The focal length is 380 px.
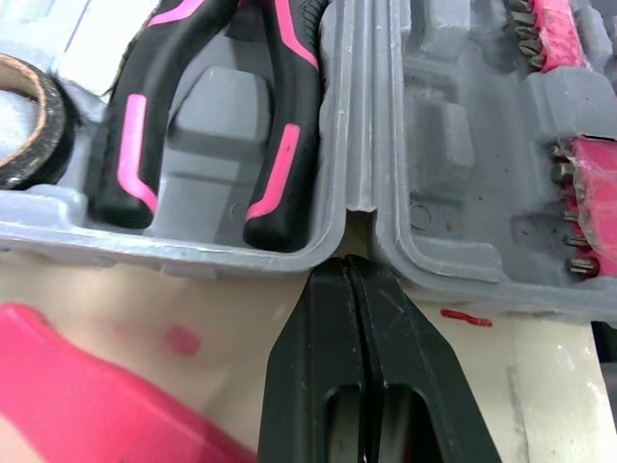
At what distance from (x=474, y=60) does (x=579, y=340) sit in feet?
0.34

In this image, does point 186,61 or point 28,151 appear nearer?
point 28,151

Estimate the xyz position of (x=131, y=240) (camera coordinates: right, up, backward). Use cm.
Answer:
(-3.9, -0.1, -8.3)

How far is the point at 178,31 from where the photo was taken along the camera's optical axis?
106 mm

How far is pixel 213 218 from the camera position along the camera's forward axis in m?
0.10

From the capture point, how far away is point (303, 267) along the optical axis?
0.268 ft

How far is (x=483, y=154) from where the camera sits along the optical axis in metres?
0.12

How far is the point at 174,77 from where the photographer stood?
104 mm

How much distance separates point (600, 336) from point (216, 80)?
142mm

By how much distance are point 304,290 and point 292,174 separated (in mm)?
32

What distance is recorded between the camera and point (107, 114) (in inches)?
3.93

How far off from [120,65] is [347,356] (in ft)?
0.31

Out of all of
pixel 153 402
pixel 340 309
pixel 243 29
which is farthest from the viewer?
pixel 243 29

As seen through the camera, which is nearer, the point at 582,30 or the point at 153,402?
the point at 153,402

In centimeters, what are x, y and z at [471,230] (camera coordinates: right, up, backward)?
(4.9, 0.1, -11.4)

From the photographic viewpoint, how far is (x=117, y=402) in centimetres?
9.2

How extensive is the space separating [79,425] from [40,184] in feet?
0.19

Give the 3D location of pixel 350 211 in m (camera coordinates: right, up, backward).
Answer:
(0.010, 0.005, -0.094)

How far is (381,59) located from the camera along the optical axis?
0.11 metres

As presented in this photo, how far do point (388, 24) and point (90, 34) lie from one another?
8.5cm

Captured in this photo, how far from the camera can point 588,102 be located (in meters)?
0.12

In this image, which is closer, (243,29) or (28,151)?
(28,151)

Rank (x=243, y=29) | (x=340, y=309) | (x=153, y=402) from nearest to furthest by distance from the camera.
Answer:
(x=340, y=309), (x=153, y=402), (x=243, y=29)
